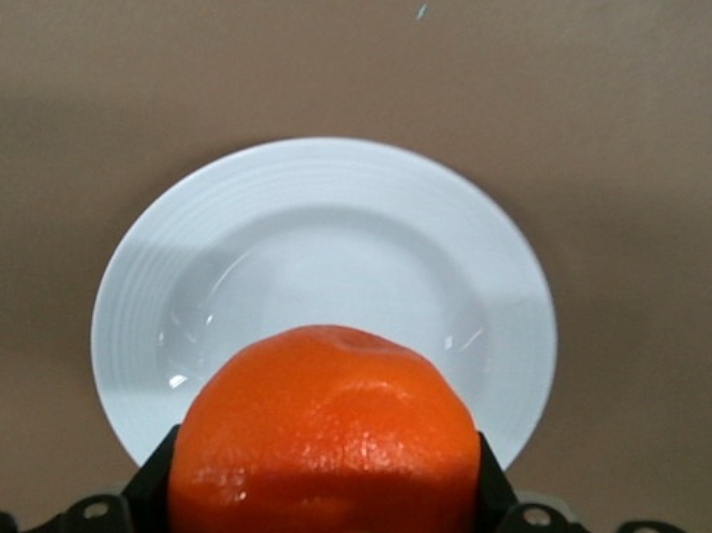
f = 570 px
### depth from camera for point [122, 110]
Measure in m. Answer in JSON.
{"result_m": 0.260}

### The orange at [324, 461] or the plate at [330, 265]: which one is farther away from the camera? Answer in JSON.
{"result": "plate"}

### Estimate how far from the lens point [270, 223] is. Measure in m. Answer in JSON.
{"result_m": 0.259}

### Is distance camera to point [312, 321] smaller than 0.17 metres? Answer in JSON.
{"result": false}

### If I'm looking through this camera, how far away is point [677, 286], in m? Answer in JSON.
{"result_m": 0.295}

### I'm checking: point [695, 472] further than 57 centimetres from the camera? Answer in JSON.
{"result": false}

